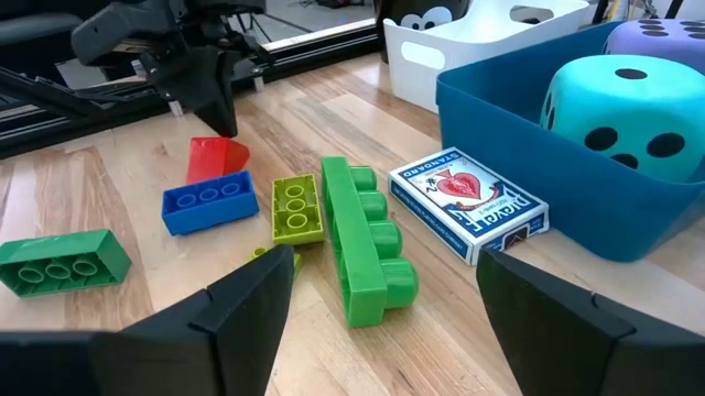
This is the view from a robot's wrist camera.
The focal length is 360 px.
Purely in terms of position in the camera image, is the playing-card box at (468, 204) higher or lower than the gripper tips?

In the camera image, the playing-card box at (468, 204) appears higher than the gripper tips.

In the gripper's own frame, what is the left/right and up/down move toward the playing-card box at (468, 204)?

It's 6.6cm right and 3.2cm down.

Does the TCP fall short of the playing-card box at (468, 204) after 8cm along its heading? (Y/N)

Y

